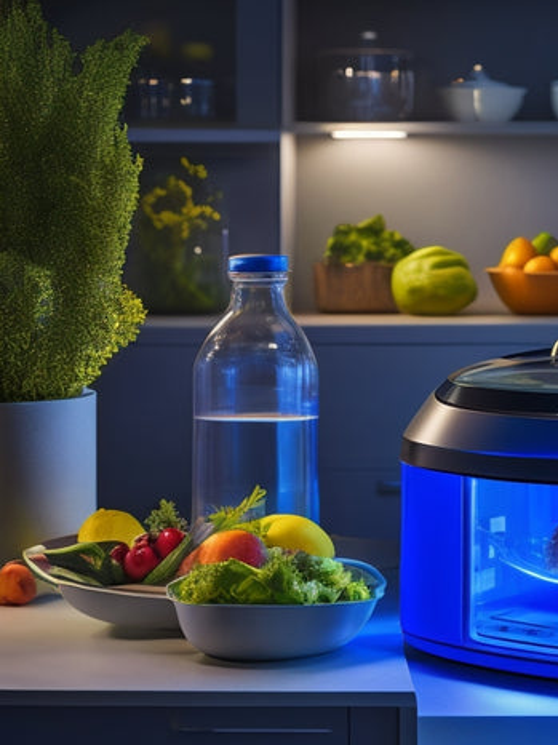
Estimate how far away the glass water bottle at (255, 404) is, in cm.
176.6
